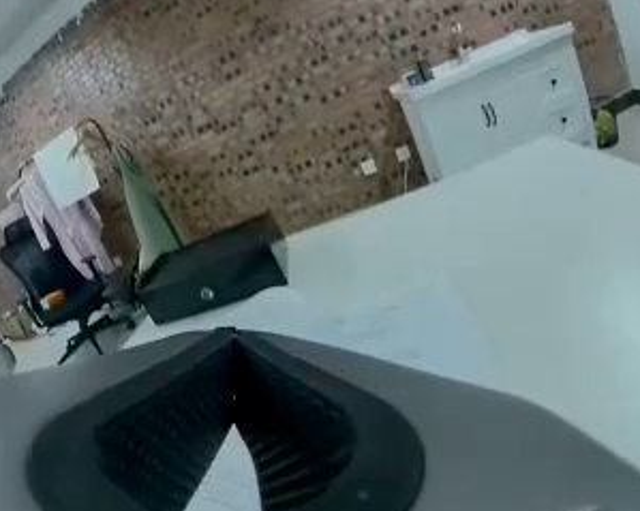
the spot at (x=225, y=150) z-depth ... 2.13 m
line length the spot at (x=63, y=165) to the spot at (x=200, y=210) ... 1.11 m
estimated depth of the spot at (x=334, y=114) ... 2.01 m
point-to-point distance the spot at (x=80, y=234)–the spot at (x=225, y=150) ... 1.35 m
distance from camera to the spot at (x=80, y=234) ... 2.07 m
